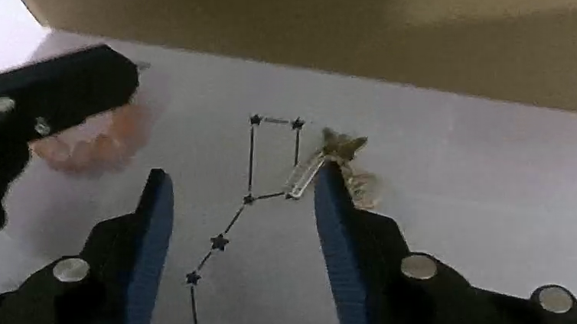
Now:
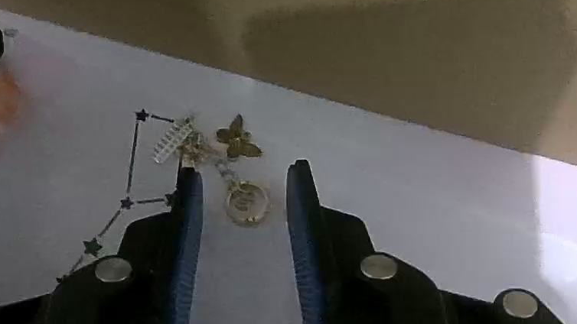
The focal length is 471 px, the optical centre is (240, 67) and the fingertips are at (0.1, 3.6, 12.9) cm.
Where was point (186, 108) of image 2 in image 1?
[296, 109]
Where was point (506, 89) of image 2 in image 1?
out of view
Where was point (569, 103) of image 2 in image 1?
out of view
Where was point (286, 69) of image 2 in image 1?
[383, 64]
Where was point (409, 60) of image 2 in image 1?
[488, 40]
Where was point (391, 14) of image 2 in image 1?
[466, 1]
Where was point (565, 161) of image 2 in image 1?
out of view
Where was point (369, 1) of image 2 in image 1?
out of view
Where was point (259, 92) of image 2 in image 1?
[361, 89]
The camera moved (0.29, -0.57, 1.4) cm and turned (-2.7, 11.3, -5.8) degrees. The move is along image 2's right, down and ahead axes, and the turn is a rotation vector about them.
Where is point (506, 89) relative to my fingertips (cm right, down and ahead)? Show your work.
Same point in image 1: out of view, so can't triangulate
Depth ≈ 11.6 cm
Right of the camera ≈ 7.4 cm
Down from the camera ≈ 0.6 cm
Offset = (right, down, depth) - fingertips = (7.4, 0.6, 11.6) - (0.1, 3.6, 12.9) = (7.3, -3.0, -1.3) cm
If I closed now, would that point be between the fingertips? no
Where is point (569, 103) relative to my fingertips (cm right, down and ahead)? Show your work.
Same point in image 1: out of view, so can't triangulate
Depth ≈ 11.0 cm
Right of the camera ≈ 9.4 cm
Down from the camera ≈ 1.0 cm
Offset = (right, down, depth) - fingertips = (9.4, 1.0, 11.0) - (0.1, 3.6, 12.9) = (9.3, -2.6, -1.9) cm
If I closed now, would that point be between the fingertips? no
